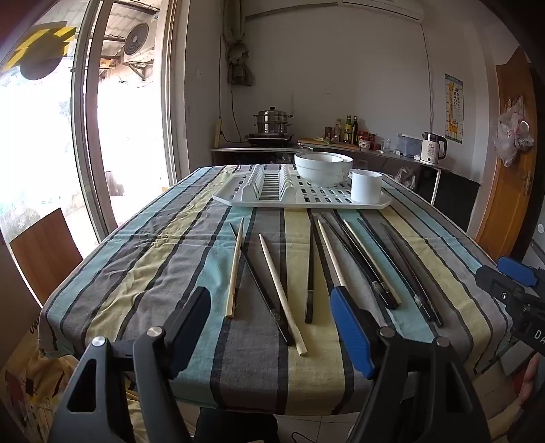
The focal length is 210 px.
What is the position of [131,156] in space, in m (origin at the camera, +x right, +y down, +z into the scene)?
(-1.687, -0.951, 2.049)

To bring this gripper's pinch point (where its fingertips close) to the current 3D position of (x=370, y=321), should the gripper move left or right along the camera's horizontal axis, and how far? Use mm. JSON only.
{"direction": "right", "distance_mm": 44}

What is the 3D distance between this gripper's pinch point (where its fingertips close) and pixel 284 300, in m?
0.074

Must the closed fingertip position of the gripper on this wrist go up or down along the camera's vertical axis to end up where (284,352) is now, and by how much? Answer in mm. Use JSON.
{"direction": "down", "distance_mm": 60}

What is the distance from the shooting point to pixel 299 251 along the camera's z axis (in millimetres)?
276

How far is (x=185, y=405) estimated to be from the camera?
0.432 feet

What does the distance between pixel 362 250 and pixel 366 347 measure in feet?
0.761

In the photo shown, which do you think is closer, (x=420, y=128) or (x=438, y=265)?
(x=438, y=265)

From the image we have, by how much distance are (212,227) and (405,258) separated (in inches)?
11.97

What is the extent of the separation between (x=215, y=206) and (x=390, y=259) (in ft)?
1.094

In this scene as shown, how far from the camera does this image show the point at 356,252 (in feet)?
0.893

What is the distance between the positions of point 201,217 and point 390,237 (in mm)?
332

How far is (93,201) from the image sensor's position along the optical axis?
2.371ft

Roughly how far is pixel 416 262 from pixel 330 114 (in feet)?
5.605

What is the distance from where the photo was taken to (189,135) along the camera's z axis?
1.189 m

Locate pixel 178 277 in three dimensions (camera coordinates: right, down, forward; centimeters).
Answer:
(-10.7, 5.2, 22.9)

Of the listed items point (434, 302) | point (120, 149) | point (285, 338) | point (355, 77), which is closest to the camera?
point (285, 338)

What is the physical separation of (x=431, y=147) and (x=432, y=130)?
53.5cm

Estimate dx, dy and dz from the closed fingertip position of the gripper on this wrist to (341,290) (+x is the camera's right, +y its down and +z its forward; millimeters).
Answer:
(37, -6, -29)

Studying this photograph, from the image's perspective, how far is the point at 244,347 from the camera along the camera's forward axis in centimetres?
15.4

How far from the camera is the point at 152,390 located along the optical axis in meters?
0.042

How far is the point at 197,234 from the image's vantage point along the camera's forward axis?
317 mm

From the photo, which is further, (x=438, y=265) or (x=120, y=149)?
(x=120, y=149)

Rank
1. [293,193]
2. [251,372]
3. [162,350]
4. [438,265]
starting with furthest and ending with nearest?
1. [293,193]
2. [438,265]
3. [251,372]
4. [162,350]

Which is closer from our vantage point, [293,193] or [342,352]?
[342,352]

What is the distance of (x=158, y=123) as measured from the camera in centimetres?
110.1

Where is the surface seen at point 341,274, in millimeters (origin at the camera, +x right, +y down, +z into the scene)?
(84, 47, 230)
